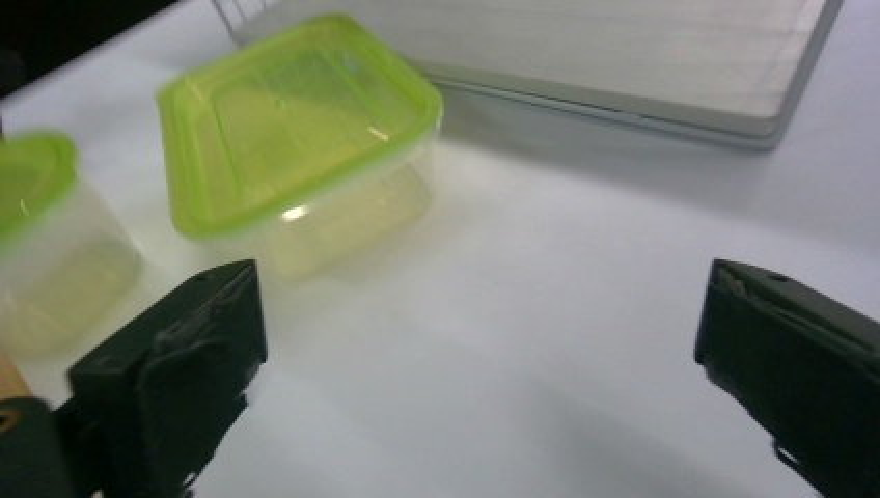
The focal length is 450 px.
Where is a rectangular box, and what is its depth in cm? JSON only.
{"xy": [301, 133], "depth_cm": 26.2}
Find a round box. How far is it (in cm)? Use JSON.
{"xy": [32, 227], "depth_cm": 16.8}
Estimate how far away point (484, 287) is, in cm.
17.6
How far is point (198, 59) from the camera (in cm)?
37.4
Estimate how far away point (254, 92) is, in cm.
25.8
